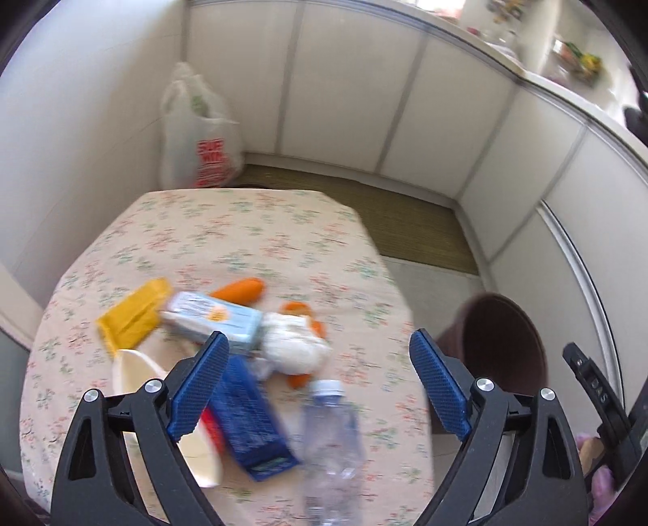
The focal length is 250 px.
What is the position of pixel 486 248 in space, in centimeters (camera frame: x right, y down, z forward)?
(61.0, -7.2, 77.0)

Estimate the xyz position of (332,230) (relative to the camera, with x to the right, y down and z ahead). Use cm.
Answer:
(2.2, -6.7, 44.4)

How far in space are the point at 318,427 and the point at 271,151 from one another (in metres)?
0.945

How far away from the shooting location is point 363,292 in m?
0.373

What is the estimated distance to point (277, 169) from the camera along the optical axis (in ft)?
3.252

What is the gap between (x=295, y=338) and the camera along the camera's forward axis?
0.852 ft

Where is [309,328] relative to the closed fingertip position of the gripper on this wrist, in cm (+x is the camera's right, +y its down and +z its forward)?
(-1.1, 3.3, 14.3)

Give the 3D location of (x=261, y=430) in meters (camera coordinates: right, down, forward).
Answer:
(-0.055, 0.153, 0.194)

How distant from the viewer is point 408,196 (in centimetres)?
105.2

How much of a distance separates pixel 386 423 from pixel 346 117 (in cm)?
88.7

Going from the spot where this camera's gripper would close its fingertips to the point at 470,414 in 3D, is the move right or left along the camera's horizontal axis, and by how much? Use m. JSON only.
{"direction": "right", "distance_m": 0.047}

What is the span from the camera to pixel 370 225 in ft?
2.873

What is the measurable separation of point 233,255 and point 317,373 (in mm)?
215

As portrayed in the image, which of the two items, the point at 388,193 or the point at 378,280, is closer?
the point at 378,280

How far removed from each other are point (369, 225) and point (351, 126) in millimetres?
373

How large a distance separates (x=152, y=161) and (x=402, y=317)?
86.4 cm

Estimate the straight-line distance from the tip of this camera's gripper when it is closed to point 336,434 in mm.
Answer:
153

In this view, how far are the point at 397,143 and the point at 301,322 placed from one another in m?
0.827

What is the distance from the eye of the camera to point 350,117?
30.33 inches

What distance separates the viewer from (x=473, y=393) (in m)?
0.063

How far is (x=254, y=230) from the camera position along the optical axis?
1.341 feet

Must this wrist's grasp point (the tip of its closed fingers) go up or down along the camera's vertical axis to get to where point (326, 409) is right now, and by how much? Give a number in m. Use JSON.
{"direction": "down", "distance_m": 0.108}

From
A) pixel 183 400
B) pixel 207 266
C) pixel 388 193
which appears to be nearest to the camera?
pixel 183 400

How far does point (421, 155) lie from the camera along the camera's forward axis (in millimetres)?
860

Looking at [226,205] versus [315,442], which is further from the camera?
[226,205]

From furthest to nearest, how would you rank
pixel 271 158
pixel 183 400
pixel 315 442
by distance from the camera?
pixel 271 158 → pixel 315 442 → pixel 183 400
